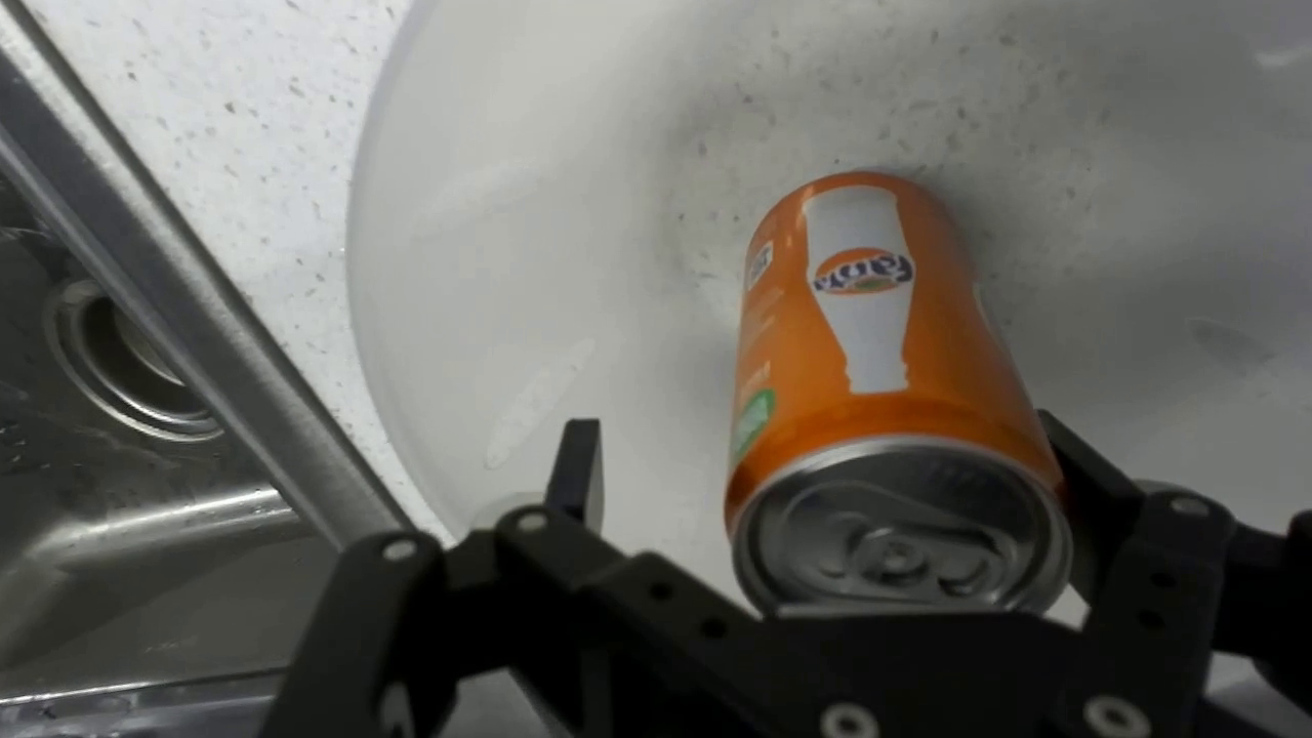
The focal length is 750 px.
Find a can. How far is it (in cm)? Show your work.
Pixel: (895, 495)
Edges: (735, 395), (1023, 388)
Apparent size = sqrt((1023 - 735)^2 + (395 - 388)^2) = 288 px
True size ≈ 5.1 cm
Depth = focal length * true size / apparent size = 750 * 5.1 / 288 = 13.3 cm
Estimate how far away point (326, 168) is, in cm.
21.3
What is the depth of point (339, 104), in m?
0.20
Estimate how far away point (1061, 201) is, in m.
0.19
